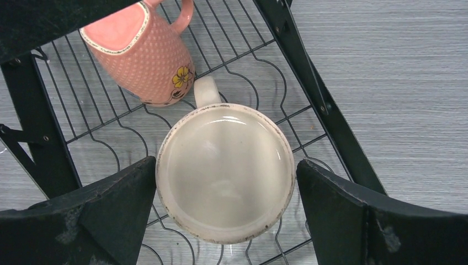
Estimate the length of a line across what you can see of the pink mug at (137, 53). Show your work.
True span ≈ 8.8 cm
Edge pixels: (93, 54), (188, 52)
Apparent span = sqrt((188 - 93)^2 + (54 - 52)^2) = 95 px
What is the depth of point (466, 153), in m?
0.277
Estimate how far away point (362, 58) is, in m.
0.297
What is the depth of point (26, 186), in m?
0.297
